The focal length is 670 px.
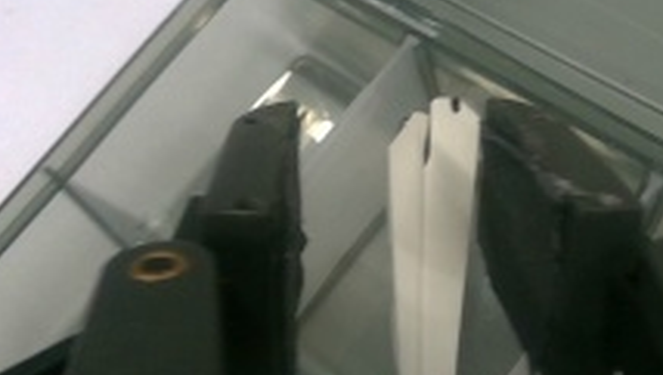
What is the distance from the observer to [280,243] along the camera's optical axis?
8.0cm

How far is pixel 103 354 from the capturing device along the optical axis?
0.063 meters

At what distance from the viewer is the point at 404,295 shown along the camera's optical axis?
0.404ft

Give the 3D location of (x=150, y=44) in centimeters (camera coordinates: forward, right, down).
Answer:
(13.8, -3.7, -2.9)

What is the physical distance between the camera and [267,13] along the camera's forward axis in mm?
153

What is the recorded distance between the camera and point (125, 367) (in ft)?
0.203

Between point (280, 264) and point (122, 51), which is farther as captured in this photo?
point (122, 51)

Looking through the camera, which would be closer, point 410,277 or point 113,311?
point 113,311

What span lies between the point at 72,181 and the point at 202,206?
0.227 ft

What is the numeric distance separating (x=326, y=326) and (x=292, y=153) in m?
0.064

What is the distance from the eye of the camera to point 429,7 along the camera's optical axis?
0.172m

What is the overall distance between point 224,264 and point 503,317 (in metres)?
0.077

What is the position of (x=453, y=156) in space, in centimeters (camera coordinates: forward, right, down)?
(12.0, 2.2, -0.6)

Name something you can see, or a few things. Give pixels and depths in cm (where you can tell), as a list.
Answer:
- thin white divider strip (429, 268): 12.2 cm
- clear smoky-grey plastic compartment box (153, 159)

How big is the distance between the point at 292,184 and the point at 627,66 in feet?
0.323

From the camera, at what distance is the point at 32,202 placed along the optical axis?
0.137m

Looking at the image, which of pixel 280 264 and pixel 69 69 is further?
pixel 69 69

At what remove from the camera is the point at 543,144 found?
0.088 metres
